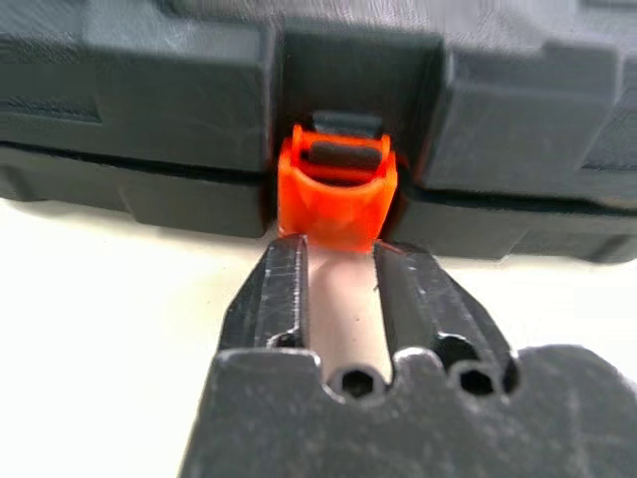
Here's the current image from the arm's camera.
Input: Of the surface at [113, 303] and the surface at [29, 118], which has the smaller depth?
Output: surface at [29, 118]
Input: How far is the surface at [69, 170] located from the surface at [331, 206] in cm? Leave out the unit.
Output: 6.9
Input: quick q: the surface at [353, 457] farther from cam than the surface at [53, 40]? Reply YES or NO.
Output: NO
